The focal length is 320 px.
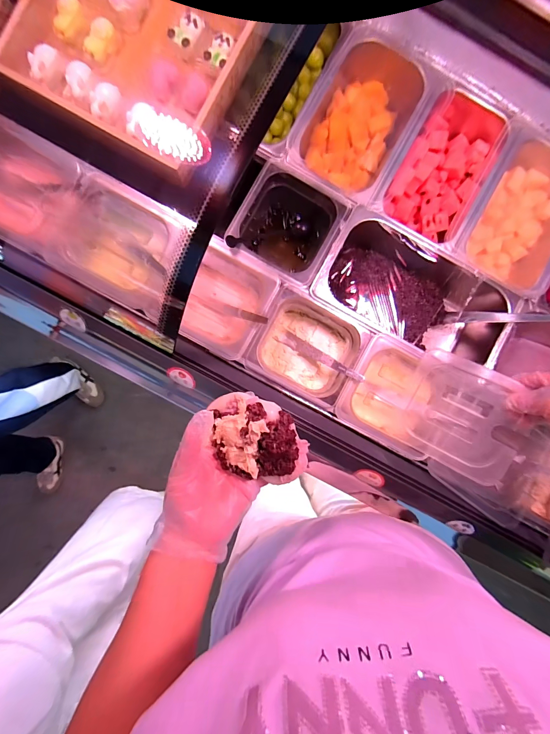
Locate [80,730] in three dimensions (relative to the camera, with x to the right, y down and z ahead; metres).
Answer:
(-0.166, 0.310, 0.272)

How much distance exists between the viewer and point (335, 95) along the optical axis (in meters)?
0.55

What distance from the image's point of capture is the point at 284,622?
0.24 meters

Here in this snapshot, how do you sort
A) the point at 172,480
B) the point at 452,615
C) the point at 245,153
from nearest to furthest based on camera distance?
the point at 452,615
the point at 172,480
the point at 245,153

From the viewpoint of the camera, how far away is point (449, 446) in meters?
0.52

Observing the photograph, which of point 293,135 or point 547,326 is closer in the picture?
point 293,135

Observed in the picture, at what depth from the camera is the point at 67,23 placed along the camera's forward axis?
47.2 centimetres

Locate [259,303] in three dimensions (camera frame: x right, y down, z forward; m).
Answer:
(-0.026, -0.105, 0.530)

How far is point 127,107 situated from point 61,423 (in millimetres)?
1191

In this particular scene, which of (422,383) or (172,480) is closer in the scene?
(172,480)

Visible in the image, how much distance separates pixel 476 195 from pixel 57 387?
123.1 cm

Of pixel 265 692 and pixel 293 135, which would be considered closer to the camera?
pixel 265 692

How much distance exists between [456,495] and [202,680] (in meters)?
0.48

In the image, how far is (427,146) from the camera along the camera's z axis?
543mm

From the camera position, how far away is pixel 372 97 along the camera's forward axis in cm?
55.5

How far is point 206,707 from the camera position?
0.643 ft

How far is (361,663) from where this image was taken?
0.20m

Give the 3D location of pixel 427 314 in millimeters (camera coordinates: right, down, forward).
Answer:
(277, -96, 580)

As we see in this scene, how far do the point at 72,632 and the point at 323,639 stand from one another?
0.72 m

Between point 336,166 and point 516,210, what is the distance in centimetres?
33.4

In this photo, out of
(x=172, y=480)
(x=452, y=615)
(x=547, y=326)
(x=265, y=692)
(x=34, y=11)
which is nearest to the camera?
(x=265, y=692)

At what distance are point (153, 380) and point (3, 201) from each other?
1.182ft

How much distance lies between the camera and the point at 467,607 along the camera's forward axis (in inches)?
8.85
